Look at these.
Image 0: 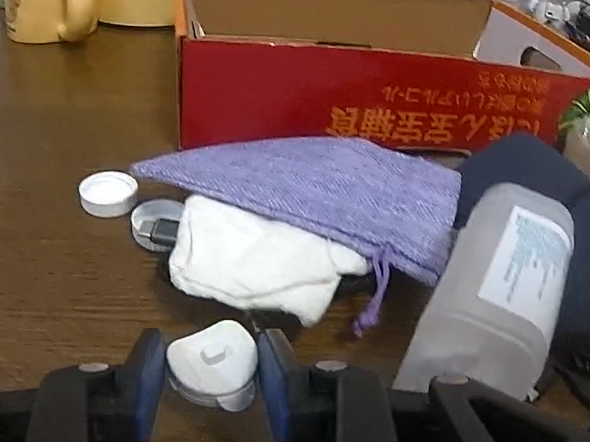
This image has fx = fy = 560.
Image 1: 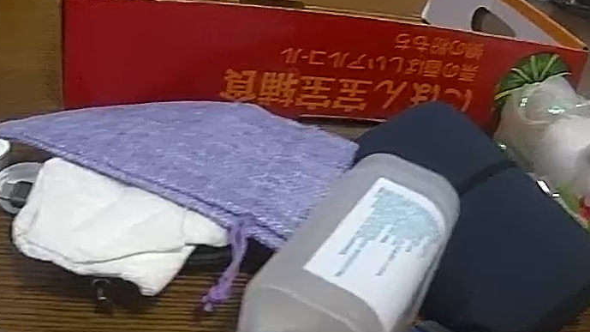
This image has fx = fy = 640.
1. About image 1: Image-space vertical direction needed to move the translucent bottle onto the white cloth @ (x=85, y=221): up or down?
up
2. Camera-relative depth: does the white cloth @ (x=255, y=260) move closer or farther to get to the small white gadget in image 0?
closer
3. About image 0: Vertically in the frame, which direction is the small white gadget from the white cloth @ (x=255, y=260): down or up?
down
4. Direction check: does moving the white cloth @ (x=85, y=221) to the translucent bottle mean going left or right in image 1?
right
